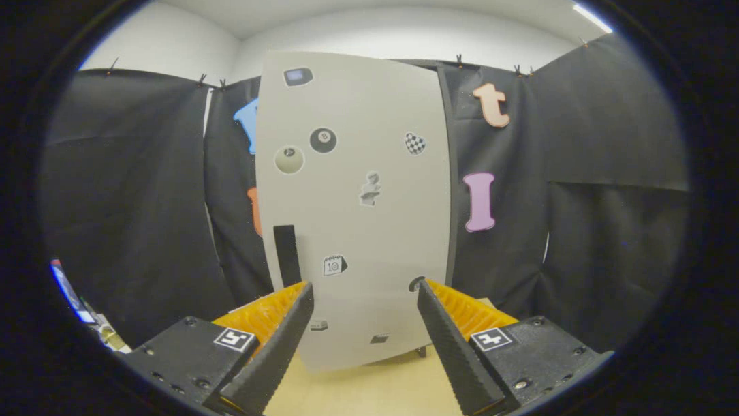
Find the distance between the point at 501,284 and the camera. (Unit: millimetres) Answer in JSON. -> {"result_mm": 962}
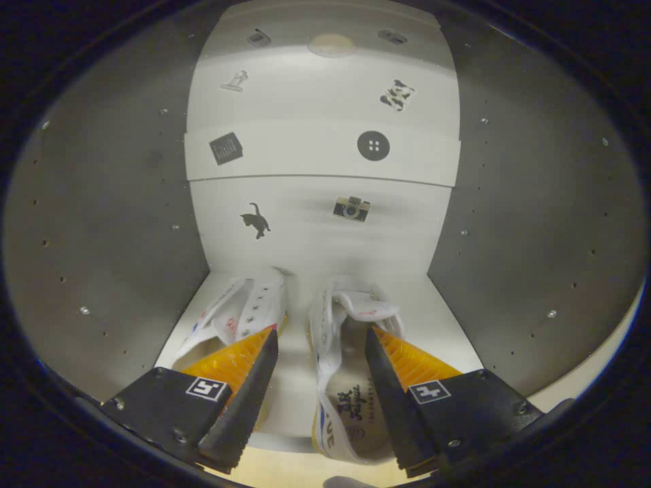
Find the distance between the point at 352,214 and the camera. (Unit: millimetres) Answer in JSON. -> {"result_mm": 271}
